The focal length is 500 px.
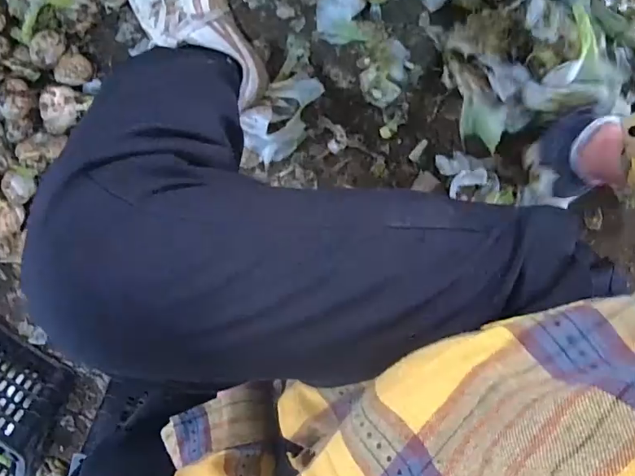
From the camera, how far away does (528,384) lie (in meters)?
0.20

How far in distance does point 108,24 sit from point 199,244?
514mm

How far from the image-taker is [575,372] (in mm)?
190

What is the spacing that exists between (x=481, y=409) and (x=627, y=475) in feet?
0.26

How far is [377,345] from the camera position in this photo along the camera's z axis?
271 millimetres

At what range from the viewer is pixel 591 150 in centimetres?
39.9

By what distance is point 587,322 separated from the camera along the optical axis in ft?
0.67

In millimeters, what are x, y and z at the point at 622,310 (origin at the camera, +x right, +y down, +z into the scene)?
(137, 36, 195)

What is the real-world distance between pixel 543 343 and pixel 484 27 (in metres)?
0.44

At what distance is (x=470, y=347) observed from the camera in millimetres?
231

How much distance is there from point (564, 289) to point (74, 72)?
2.004 feet

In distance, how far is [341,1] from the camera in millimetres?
520

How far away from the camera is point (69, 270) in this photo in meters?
0.21

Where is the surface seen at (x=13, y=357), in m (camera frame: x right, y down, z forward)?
(-0.554, 0.228, 0.772)

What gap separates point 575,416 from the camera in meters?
0.16

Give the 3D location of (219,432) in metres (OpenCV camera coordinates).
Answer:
(-0.084, 0.166, 0.397)
